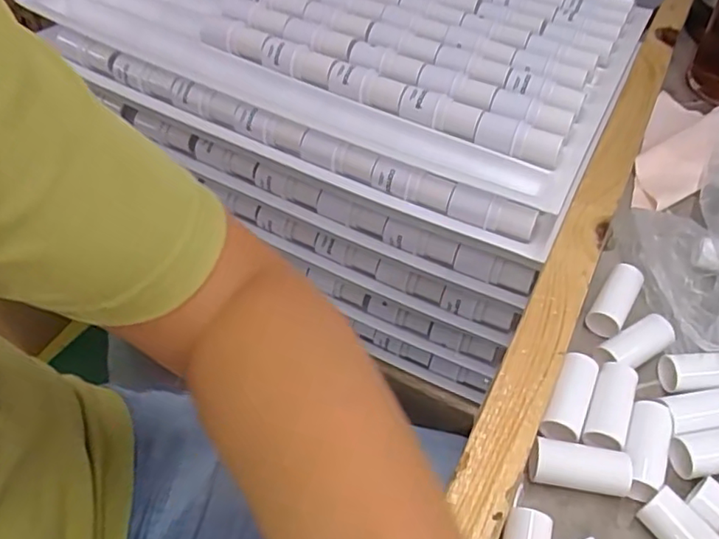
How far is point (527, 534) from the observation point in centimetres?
26.2

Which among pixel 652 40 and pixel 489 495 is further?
pixel 652 40

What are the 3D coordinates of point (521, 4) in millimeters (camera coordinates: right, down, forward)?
(141, -231, 486)

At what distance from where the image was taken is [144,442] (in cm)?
41.5

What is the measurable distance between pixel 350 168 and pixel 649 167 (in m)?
0.233

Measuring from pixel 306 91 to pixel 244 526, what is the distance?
30.6cm

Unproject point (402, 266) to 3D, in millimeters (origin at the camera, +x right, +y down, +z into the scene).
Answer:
(35, -3, 456)

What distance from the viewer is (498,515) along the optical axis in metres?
0.255

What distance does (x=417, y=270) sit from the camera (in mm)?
450

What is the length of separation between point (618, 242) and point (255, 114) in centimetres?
26.9

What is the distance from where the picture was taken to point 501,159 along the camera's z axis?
381mm

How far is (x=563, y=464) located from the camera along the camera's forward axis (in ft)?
0.916

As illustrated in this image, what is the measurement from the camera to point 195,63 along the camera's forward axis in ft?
1.493

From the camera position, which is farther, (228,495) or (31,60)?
(228,495)

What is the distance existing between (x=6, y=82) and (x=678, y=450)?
329 millimetres

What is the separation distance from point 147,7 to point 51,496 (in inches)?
15.20

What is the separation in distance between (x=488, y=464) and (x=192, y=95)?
33.4 centimetres

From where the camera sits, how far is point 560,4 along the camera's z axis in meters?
0.489

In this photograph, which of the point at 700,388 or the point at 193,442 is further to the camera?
the point at 193,442

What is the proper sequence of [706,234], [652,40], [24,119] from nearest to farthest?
[24,119]
[706,234]
[652,40]

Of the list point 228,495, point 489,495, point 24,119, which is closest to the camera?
point 24,119

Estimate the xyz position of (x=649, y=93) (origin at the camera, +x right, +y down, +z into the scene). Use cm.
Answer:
(25.3, -15.4, 48.1)

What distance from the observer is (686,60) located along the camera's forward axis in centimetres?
56.7
